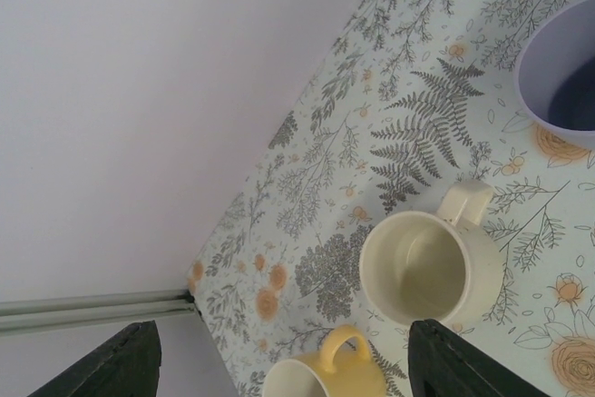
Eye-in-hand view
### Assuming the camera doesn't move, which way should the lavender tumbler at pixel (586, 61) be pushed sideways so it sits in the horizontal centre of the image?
Left.

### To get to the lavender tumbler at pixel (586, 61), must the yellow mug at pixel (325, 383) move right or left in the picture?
Right.

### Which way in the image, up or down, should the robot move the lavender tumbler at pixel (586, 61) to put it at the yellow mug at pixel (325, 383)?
Down.

